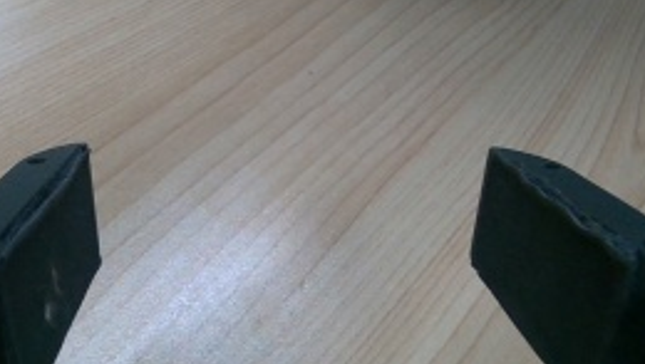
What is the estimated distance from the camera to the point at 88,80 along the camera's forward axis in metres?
0.182

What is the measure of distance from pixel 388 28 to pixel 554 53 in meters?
0.070

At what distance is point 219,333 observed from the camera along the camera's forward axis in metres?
0.142

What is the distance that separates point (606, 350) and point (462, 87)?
0.148 metres

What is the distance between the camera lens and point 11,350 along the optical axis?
68 mm

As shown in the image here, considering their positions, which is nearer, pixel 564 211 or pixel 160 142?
pixel 564 211

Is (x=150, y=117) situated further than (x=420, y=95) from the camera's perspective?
No

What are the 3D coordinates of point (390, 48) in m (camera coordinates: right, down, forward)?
(0.026, -0.053, 0.219)

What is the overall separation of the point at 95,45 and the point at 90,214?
0.117 meters

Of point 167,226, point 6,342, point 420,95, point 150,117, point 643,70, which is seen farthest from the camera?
point 643,70

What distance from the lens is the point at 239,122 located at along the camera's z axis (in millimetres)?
184

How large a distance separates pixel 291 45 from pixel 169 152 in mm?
69

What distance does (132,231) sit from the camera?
0.154 metres

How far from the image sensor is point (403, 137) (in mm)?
194

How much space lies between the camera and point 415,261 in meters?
0.167

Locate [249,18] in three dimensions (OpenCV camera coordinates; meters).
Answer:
(-0.030, -0.066, 0.215)

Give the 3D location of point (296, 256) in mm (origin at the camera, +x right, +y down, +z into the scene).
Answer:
(-8, 22, 160)

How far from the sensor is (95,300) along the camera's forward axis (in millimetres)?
140

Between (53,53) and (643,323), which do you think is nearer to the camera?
(643,323)

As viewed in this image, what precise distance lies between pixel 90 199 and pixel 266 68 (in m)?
0.115

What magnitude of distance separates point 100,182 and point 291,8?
0.110 meters

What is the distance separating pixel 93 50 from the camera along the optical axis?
190 mm

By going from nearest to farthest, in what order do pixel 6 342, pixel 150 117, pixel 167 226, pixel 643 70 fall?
pixel 6 342 < pixel 167 226 < pixel 150 117 < pixel 643 70
